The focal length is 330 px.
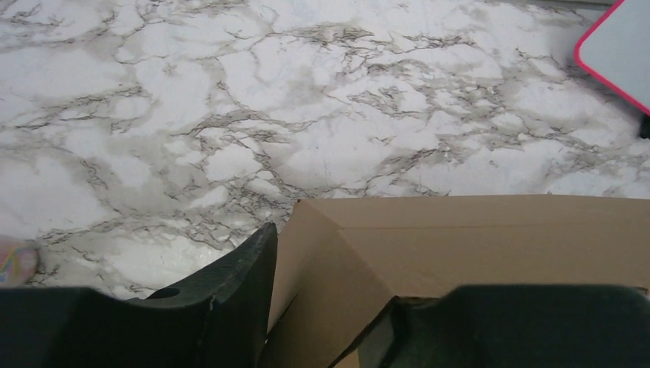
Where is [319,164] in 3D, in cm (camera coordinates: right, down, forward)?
(-1.0, -2.6, 37.3)

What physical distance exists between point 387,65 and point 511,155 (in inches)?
7.53

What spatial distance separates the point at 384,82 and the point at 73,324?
0.42m

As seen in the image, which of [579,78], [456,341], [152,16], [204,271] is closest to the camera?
[456,341]

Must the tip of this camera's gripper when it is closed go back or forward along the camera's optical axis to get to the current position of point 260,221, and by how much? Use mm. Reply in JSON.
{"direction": "forward", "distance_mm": 199}

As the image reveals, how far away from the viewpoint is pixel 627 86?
0.43 meters

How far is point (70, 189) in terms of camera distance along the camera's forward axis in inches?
12.96

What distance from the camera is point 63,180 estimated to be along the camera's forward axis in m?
0.33

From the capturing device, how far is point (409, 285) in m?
0.08

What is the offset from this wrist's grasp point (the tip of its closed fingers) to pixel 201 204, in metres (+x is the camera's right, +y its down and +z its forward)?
(-0.124, -0.002, 0.195)

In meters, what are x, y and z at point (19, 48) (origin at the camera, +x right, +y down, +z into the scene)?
(-0.336, -0.151, 0.359)

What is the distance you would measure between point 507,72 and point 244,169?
0.37m

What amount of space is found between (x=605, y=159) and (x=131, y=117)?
58.2 cm

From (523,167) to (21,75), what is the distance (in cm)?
58.1

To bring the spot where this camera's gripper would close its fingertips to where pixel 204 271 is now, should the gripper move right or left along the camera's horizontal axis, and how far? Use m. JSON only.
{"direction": "left", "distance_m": 0.027}

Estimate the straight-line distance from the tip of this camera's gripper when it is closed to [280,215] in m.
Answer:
0.21

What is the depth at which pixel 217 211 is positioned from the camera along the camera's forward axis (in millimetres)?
344

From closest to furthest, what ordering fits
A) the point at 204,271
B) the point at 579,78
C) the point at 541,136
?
the point at 204,271
the point at 541,136
the point at 579,78

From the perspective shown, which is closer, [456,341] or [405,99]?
[456,341]

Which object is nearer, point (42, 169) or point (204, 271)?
point (204, 271)

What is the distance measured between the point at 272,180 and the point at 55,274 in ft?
0.73

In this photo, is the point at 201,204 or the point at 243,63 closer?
the point at 201,204

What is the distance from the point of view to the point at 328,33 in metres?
0.42

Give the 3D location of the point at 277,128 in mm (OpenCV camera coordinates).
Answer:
(-57, -67, 377)

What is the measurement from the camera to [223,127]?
1.207 ft

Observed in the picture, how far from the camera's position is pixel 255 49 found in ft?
1.31

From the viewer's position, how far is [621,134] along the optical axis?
0.44 metres
